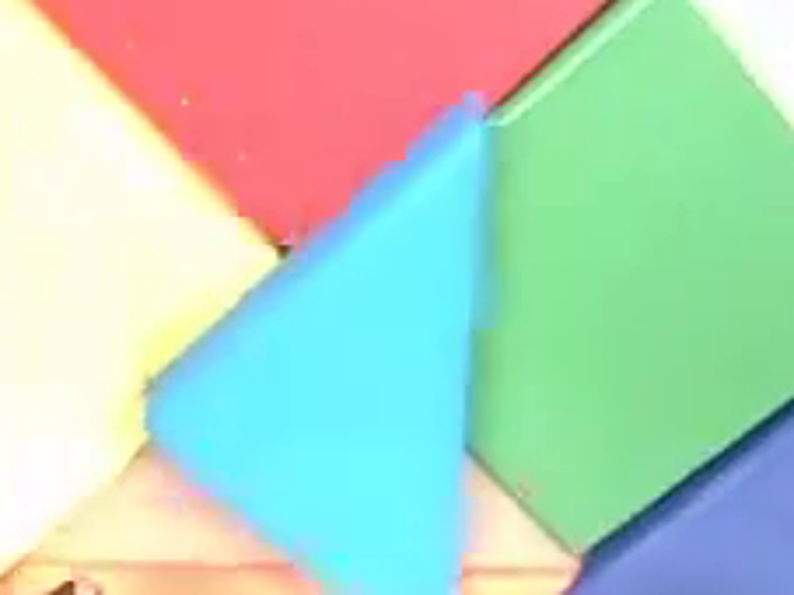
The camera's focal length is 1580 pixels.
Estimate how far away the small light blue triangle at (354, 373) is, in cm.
12.5
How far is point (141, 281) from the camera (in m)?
0.129
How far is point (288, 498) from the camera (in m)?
0.129
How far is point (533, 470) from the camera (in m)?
0.136
